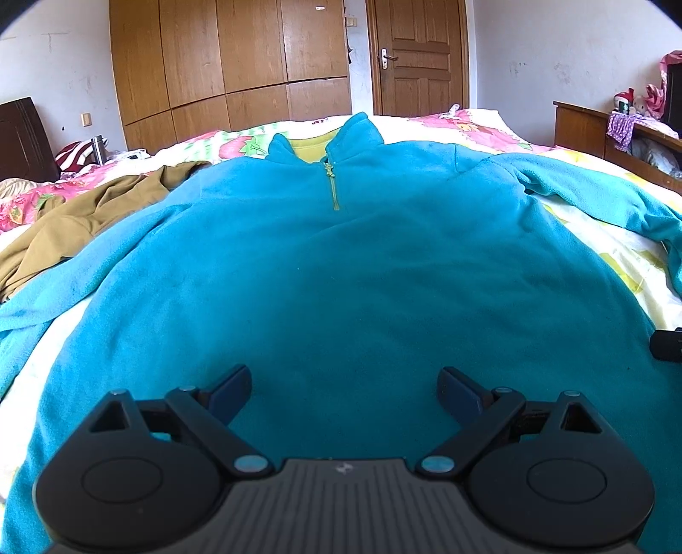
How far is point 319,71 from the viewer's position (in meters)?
1.72

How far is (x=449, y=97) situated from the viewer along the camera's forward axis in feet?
7.68

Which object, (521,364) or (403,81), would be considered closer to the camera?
(521,364)

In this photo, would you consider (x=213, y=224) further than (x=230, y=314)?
Yes

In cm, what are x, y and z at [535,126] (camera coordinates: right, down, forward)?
(136.3, -121.7, 171.3)

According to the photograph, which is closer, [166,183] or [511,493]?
[511,493]

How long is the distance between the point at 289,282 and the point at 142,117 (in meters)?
2.40

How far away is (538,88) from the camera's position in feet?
5.00

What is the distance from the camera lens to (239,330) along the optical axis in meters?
0.19

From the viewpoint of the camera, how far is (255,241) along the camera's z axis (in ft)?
0.86

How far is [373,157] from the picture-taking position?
373 mm

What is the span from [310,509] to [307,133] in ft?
2.58

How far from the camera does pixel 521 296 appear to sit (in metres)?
0.19

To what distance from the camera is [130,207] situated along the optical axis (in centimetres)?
37.3

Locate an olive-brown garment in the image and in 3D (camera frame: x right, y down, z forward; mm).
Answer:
(85, 222), at (-345, -100, 311)

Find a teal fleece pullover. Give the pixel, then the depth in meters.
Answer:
[341, 255], 0.237 meters

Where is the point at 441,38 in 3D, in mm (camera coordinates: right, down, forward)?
(854, -2256, 1986)

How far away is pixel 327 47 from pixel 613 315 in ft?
7.30

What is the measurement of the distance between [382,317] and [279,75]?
84.74 inches
